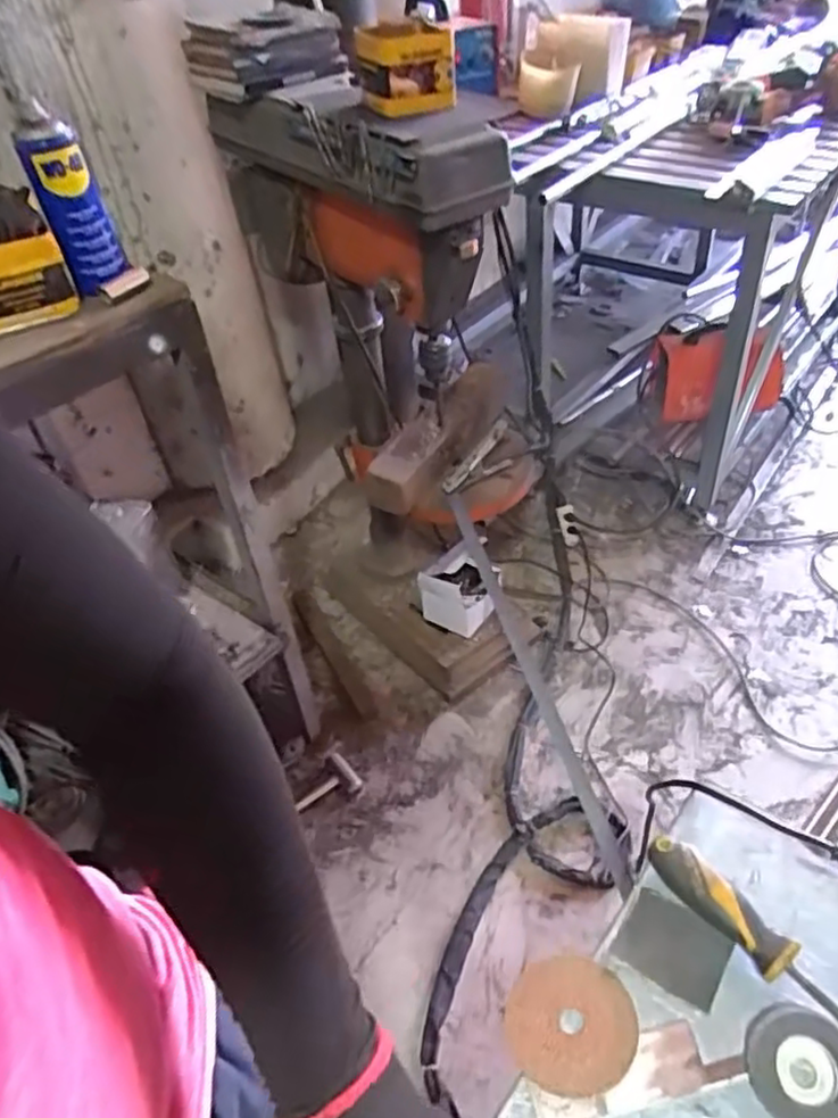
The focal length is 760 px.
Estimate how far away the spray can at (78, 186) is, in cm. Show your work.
Edges: (30, 99), (108, 283)
Physical size ≈ 23.2 cm
Apparent size = √((108 - 30)² + (283 - 99)²) = 200 px
Depth = focal length × physical size / apparent size = 760 × 23.2 / 200 = 88.2 cm
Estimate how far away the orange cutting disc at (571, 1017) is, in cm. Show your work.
Edges: (570, 953), (570, 1098)
Physical size ≈ 9.4 cm
Apparent size = 1098 - 953 = 145 px
Depth = focal length × physical size / apparent size = 760 × 9.4 / 145 = 49.3 cm
